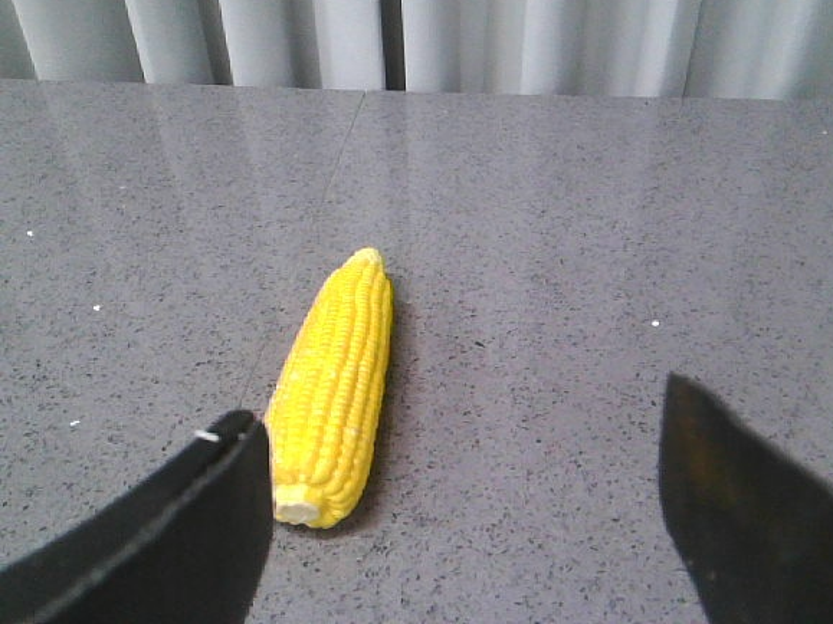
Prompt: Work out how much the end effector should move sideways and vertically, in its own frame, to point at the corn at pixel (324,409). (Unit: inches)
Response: 2.4 left, 3.8 down

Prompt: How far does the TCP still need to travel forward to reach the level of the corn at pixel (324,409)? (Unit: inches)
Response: 6.5

